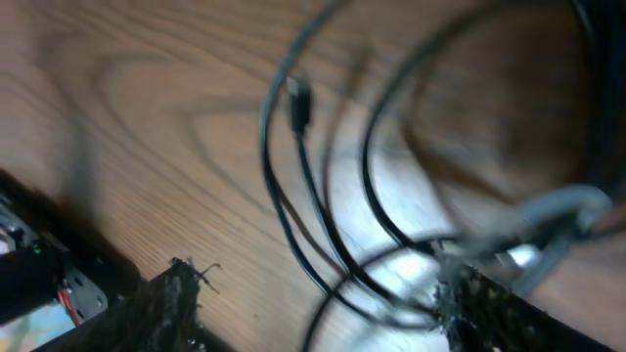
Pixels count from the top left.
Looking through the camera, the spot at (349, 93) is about 0.155m away.
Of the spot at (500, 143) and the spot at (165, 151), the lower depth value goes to the spot at (500, 143).
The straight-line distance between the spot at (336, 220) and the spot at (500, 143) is 0.086m.
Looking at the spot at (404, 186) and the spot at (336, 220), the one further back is the spot at (336, 220).
